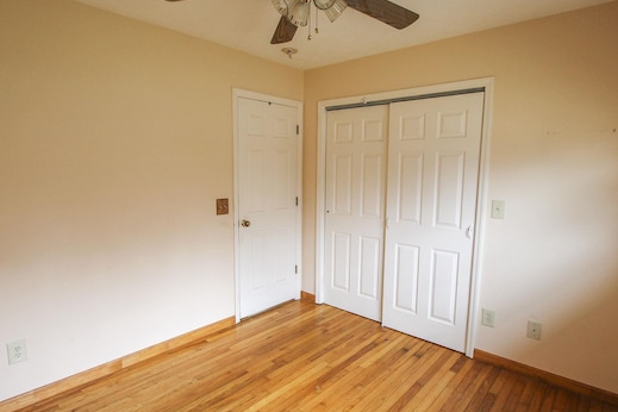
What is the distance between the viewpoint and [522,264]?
2.36 m

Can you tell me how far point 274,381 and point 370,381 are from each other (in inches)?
24.8

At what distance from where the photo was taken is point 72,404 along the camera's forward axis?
201 centimetres

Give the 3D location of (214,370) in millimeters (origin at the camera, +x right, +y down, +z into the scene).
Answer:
(-645, 1129, 2373)

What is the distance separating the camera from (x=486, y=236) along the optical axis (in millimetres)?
2493

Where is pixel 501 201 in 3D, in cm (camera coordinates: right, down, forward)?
(132, -3, 241)

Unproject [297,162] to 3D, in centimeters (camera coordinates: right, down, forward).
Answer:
(-12, -43, 347)

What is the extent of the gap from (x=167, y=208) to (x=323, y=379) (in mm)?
1605

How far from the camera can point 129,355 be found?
2.41 m

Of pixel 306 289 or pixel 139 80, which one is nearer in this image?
pixel 139 80

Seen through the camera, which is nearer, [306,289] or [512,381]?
[512,381]

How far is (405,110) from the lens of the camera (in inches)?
111

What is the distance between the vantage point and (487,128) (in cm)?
243

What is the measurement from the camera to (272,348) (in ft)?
8.78

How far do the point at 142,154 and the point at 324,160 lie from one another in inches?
64.6

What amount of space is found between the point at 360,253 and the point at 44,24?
276 centimetres

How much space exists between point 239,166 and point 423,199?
153cm

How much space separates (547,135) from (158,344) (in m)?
3.02

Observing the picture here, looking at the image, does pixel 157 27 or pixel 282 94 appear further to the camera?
pixel 282 94

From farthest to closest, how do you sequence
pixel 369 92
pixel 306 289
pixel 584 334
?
1. pixel 306 289
2. pixel 369 92
3. pixel 584 334

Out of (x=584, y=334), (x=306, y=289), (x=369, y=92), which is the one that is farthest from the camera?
(x=306, y=289)

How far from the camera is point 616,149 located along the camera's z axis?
2027 mm

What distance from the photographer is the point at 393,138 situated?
2.89 m
